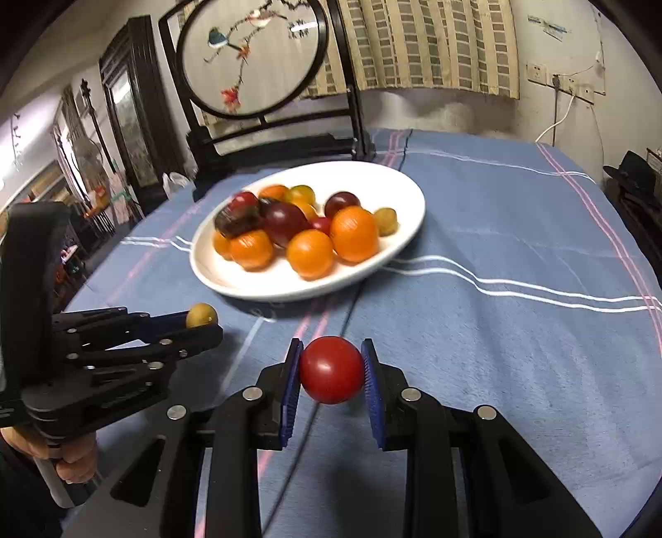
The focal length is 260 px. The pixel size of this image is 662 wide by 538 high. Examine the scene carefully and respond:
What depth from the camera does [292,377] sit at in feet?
0.30

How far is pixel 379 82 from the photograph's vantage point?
739 millimetres

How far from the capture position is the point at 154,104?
0.95 m

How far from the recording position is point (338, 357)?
10.4cm

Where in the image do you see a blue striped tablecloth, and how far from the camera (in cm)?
(517,232), 21.9 cm

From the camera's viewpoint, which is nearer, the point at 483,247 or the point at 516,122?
the point at 483,247

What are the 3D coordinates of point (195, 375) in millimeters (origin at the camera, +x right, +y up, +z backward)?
(-111, -76, -175)

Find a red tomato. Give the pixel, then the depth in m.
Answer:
(331, 371), 0.101 m

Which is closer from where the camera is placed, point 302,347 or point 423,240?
point 302,347

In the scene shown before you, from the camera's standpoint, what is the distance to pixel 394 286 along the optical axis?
20.3 cm

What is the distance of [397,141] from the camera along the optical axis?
0.46 meters

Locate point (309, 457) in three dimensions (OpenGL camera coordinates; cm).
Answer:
(-1.4, -10.4, -12.4)

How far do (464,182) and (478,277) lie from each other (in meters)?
0.20

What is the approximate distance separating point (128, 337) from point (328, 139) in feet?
1.29

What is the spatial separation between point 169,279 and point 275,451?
25.0 cm

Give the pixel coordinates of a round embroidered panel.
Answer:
(257,54)

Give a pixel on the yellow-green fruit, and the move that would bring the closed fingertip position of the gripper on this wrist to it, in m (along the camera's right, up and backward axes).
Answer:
(202,313), offset (-0.095, 0.014, -0.036)

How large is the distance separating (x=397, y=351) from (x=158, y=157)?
1657 mm

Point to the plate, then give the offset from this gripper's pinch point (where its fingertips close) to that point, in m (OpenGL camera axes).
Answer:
(290,293), offset (-0.030, 0.029, -0.042)

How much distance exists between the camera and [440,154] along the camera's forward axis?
0.39 m

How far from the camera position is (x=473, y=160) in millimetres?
361
